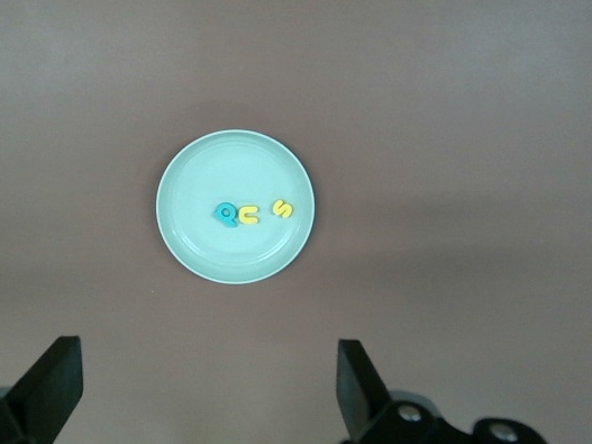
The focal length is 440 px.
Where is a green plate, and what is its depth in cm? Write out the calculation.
Location: (206, 245)
Edges: (155, 206), (315, 206)
Span in the image = 315 - 155 = 160 px
Actual span ~ 20.0 cm
Depth = focal length * actual span / span in the image = 440 * 20.0 / 160 = 55.0 cm
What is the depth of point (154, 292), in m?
0.594
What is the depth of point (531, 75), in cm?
53.6
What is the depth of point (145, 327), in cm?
60.3
